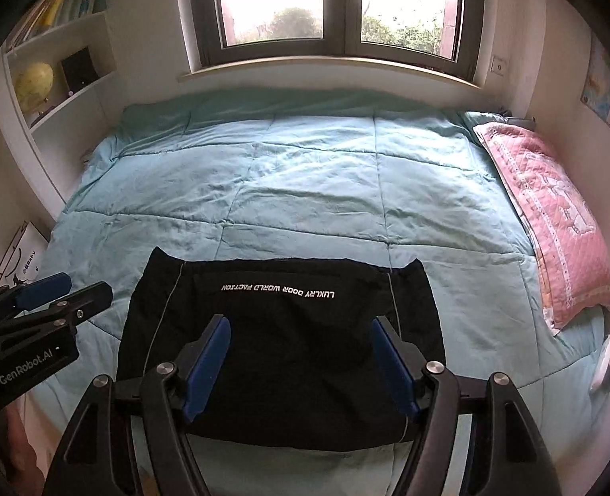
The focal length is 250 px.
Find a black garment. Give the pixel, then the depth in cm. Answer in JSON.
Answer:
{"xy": [285, 349], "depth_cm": 32.6}

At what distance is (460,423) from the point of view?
26.5cm

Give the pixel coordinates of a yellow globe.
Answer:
[34, 85]

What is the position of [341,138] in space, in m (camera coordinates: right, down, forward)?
(0.120, -0.361, 0.742)

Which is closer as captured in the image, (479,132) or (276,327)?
(276,327)

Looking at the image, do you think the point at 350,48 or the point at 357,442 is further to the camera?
the point at 350,48

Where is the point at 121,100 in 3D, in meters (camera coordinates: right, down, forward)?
(-0.947, -0.781, 0.826)

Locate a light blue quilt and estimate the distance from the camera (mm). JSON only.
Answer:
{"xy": [303, 188], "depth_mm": 614}

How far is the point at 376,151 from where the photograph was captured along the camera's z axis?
0.71 metres

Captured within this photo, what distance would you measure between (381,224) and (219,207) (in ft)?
1.30

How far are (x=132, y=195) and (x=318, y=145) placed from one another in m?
0.62

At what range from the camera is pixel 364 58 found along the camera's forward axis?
0.74m

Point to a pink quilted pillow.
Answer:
[550, 217]

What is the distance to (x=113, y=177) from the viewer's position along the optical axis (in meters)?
0.70

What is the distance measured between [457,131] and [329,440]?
1043 millimetres

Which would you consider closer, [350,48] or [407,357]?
[407,357]

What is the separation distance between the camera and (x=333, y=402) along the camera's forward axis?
0.968 feet

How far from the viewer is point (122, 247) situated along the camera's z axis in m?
0.52

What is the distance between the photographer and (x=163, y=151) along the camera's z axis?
77.6 cm

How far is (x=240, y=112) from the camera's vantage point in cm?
83.4

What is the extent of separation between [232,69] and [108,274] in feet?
2.86
